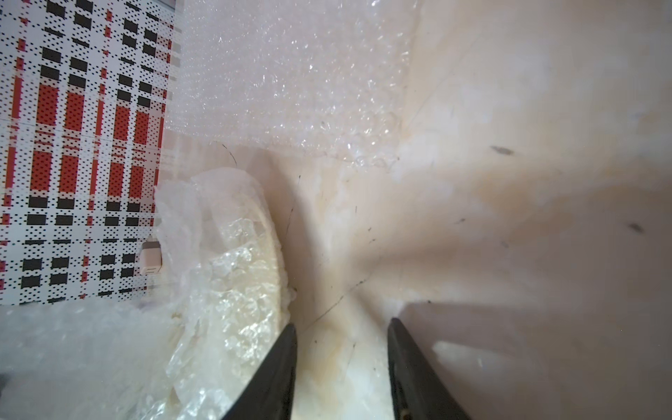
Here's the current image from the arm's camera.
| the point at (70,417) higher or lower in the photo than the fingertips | lower |
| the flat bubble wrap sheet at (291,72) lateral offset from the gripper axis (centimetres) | 3.3 to the left |
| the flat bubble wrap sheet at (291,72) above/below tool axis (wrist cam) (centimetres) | 9.3 up |
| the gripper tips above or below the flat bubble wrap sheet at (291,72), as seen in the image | below |
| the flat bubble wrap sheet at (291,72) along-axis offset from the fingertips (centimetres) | 12.0 |
